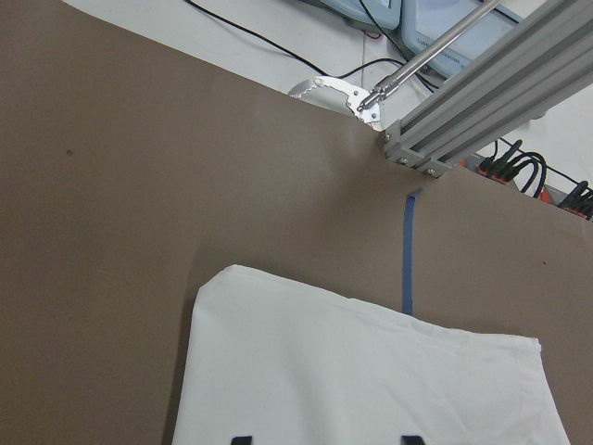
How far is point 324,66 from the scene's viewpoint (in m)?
0.571

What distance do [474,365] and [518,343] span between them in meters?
0.064

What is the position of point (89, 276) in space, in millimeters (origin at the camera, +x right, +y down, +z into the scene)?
(-127, 32, 264)

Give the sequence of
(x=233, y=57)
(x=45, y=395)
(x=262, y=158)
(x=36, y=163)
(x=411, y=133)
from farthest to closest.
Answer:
(x=233, y=57), (x=411, y=133), (x=262, y=158), (x=36, y=163), (x=45, y=395)

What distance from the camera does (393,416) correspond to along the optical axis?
0.323m

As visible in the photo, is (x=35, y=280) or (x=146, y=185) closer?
(x=35, y=280)

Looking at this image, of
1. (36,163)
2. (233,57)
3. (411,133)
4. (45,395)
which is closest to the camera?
(45,395)

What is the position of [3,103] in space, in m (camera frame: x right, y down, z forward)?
(-0.188, -0.078, 0.275)

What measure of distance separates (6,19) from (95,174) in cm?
12.6

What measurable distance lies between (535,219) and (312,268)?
0.977 feet

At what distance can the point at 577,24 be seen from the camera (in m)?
0.253

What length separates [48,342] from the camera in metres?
0.243

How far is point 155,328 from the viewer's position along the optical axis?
27.0 cm

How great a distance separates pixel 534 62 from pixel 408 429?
275mm

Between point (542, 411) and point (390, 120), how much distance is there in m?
0.379

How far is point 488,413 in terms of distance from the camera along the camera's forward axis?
1.186 feet

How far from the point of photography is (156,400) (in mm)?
257

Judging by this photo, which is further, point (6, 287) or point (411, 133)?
point (411, 133)

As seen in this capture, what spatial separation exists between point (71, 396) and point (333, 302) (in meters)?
0.182

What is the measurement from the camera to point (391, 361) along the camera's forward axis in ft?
1.110

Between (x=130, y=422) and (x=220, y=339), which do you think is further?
(x=220, y=339)

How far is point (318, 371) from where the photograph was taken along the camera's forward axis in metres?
0.308

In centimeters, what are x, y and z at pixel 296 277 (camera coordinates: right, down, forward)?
(0.0, 4.0, 32.7)
